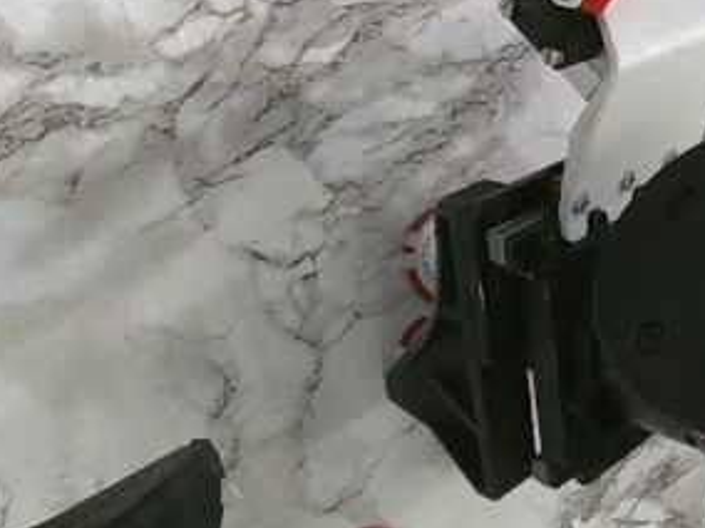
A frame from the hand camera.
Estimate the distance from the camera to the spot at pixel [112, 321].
12.7 inches

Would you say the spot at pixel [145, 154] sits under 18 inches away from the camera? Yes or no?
yes

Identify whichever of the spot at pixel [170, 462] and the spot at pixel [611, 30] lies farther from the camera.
the spot at pixel [611, 30]

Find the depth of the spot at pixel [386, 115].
14.9 inches

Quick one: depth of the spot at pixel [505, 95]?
16.0 inches

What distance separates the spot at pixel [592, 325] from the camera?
10.4 inches

